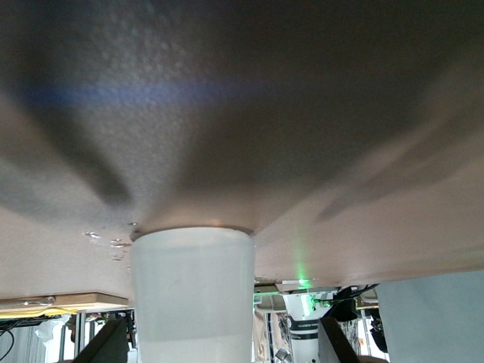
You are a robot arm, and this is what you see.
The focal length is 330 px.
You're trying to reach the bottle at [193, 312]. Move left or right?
Left, that's it.
